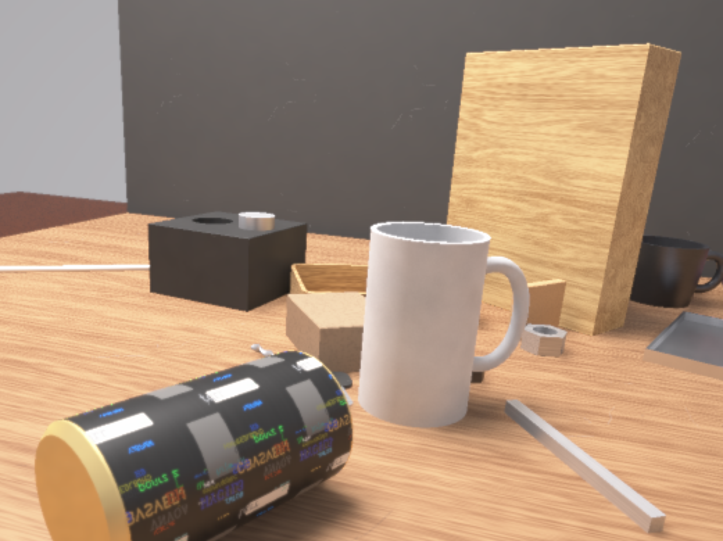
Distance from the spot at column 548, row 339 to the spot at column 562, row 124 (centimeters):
20.0 cm
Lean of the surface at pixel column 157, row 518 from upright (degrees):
12 degrees
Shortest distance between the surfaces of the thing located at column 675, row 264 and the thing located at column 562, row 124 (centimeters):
9.9 cm
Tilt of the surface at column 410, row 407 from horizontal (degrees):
90 degrees
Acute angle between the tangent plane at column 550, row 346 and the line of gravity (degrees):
0 degrees
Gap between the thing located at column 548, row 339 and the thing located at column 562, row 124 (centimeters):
5.6 cm
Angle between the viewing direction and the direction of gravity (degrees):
77 degrees
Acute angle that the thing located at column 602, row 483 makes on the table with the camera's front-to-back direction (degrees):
19 degrees
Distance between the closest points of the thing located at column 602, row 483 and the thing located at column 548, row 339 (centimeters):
11.8 cm
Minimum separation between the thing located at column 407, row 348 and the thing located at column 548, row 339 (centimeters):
10.1 cm
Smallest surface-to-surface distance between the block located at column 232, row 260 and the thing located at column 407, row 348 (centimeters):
18.6 cm
